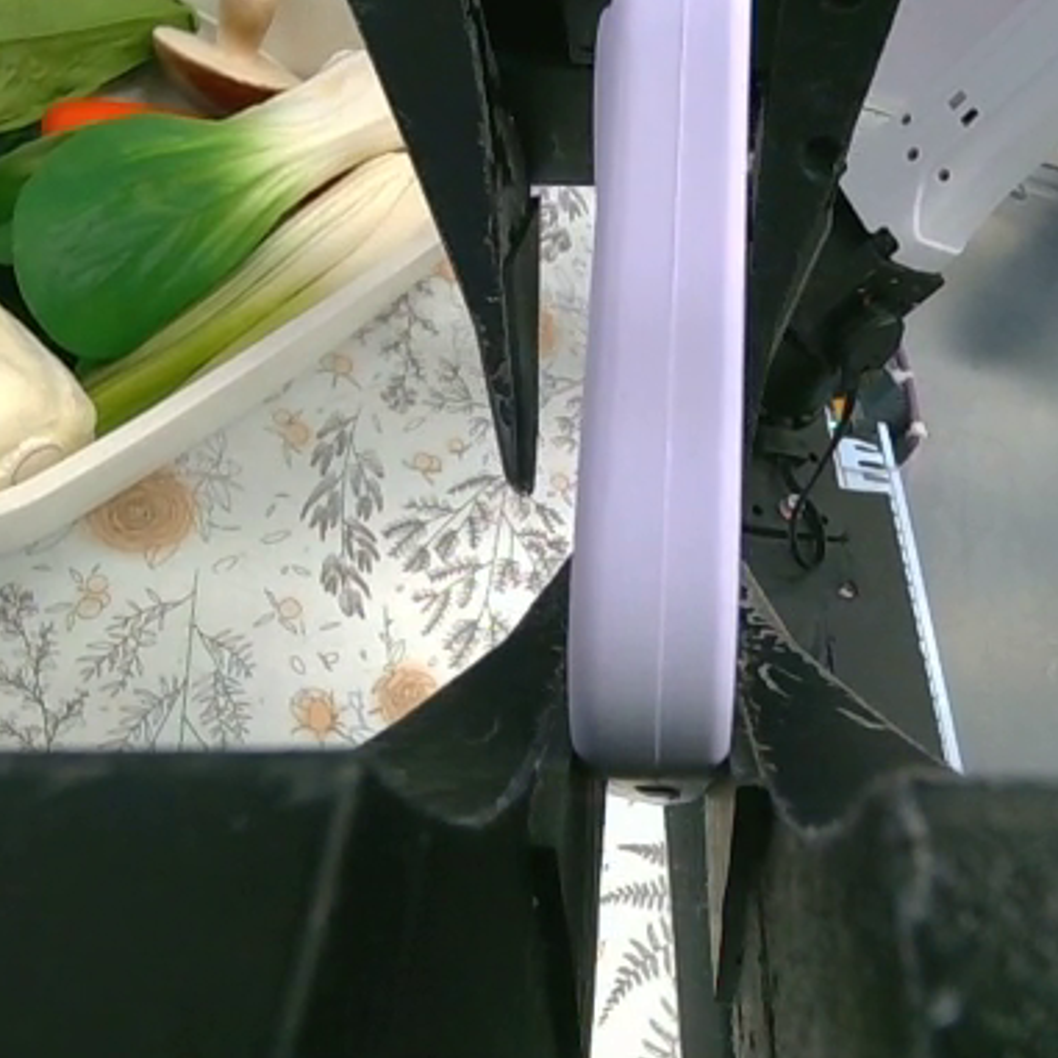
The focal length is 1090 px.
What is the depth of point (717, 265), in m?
0.084
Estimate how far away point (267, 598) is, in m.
0.463
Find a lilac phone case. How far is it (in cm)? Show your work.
Pixel: (659, 459)
Edges: (586, 371), (741, 377)
Apparent span = √((741 - 586)² + (377 - 371)²) = 155 px
Real span ≈ 1.2 cm
Depth = focal length × real span / apparent span = 1090 × 1.2 / 155 = 8.4 cm
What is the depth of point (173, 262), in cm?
45.5
